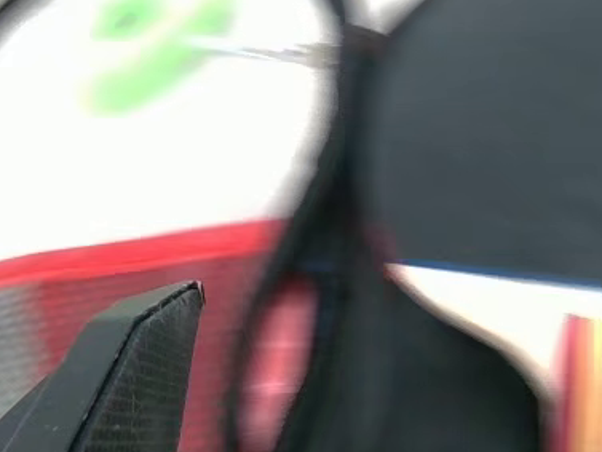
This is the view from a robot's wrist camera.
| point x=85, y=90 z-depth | 279 millimetres |
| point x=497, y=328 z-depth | 170 millimetres |
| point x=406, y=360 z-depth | 172 millimetres |
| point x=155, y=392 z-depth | 83 millimetres |
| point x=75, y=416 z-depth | 65 millimetres |
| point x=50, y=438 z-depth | 62 millimetres |
